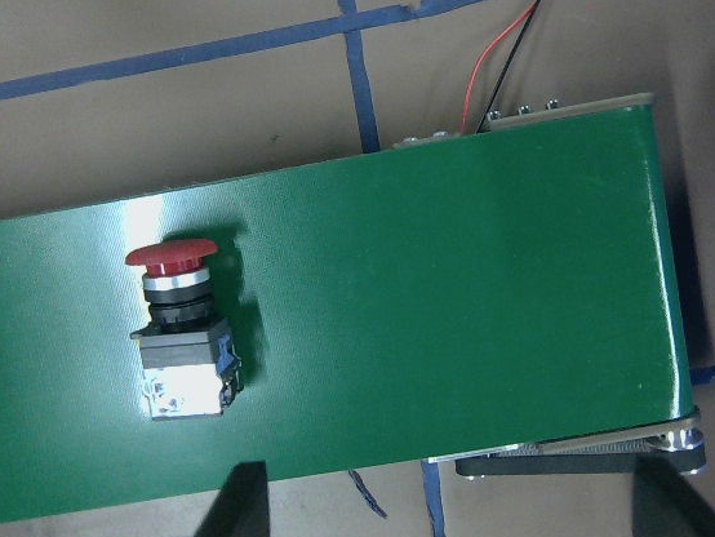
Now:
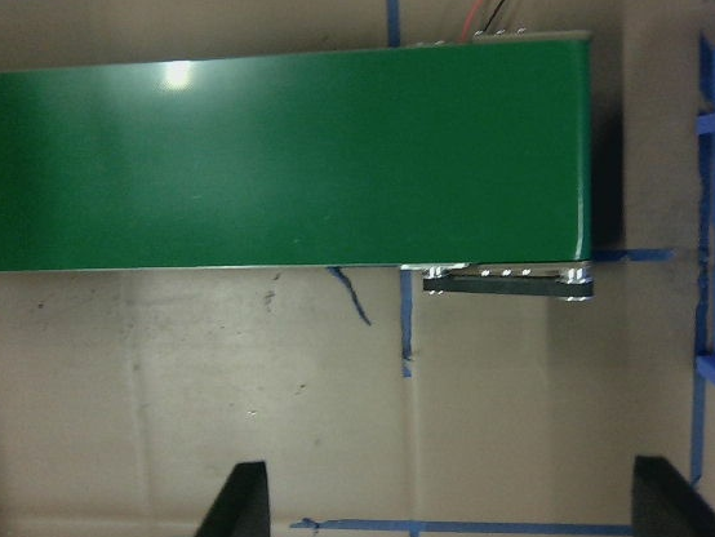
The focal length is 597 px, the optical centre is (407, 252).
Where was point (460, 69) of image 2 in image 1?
[475, 170]
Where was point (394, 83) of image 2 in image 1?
[382, 202]
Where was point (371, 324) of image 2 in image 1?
[386, 516]
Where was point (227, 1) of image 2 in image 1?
[131, 108]
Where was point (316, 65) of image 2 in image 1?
[266, 190]
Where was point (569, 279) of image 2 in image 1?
[671, 444]
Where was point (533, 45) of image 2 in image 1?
[576, 124]
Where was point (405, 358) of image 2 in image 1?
out of view
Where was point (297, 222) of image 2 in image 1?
[267, 418]
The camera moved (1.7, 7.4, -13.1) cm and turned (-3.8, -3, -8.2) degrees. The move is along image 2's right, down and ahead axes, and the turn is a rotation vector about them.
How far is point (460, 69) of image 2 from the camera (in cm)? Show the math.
Match in image 1: (475, 170)
Lens distortion: small
Without the rotation = (475, 170) rotated by (3.8, 3, 8.2) degrees = (522, 142)
Disparity in y = 142 − 69 = 73 px
Pixels from centre = 142 − 252 = -110 px
Depth = (focal length × move down − pixels from centre × move ahead) ÷ disparity = (597 × 7.4 − (-110) × (-13.1)) ÷ 73 = (4417.8 − 1441) ÷ 73 = 2976.8 ÷ 73 = 40.8 cm
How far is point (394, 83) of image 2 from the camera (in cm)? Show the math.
Match in image 1: (382, 202)
Lens distortion: small
Without the rotation = (382, 202) rotated by (3.8, 3, 8.2) degrees = (423, 161)
Disparity in y = 161 − 83 = 78 px
Pixels from centre = 161 − 252 = -91 px
Depth = (focal length × move down − pixels from centre × move ahead) ÷ disparity = (597 × 7.4 − (-91) × (-13.1)) ÷ 78 = (4417.8 − 1192.1) ÷ 78 = 3225.7 ÷ 78 = 41.4 cm
